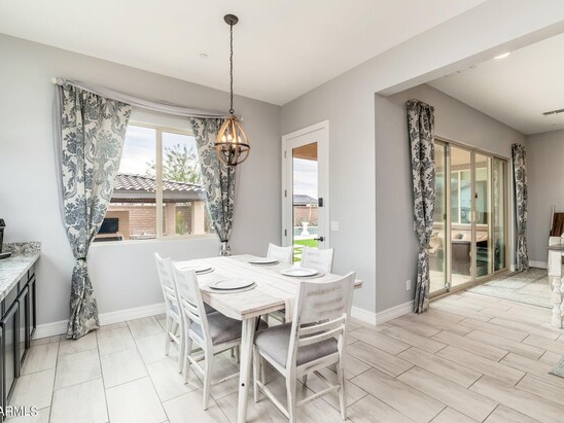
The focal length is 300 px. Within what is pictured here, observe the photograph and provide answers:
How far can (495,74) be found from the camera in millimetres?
3605

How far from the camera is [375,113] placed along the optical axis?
3.23m

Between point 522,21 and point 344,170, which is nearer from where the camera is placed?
point 522,21

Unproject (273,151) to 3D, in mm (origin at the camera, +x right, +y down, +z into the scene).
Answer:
(-125, -916, 4563)

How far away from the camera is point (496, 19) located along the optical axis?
2241 millimetres

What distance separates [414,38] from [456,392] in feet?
10.0

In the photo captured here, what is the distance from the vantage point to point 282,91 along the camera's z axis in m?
4.12

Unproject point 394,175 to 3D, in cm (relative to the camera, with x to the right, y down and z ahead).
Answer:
(133, -42, 343)

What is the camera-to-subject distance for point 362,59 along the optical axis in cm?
327

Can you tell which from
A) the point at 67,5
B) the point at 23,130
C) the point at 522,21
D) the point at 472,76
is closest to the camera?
the point at 522,21

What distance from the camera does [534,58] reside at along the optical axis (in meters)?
3.19

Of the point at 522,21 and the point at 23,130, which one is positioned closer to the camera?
the point at 522,21

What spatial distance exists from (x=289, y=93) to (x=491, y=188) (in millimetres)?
4149

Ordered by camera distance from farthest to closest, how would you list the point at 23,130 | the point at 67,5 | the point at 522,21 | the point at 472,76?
the point at 472,76 → the point at 23,130 → the point at 67,5 → the point at 522,21

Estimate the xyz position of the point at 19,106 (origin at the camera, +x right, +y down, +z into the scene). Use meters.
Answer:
(-2.51, -1.00, 2.94)

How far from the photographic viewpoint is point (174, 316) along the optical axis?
7.94ft

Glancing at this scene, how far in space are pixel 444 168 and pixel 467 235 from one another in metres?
1.36

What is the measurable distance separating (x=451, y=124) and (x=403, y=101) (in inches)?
48.9

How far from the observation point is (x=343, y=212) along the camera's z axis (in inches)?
143

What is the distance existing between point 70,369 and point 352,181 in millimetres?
3185

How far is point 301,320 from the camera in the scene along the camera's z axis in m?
1.57

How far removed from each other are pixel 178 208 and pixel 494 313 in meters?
4.16
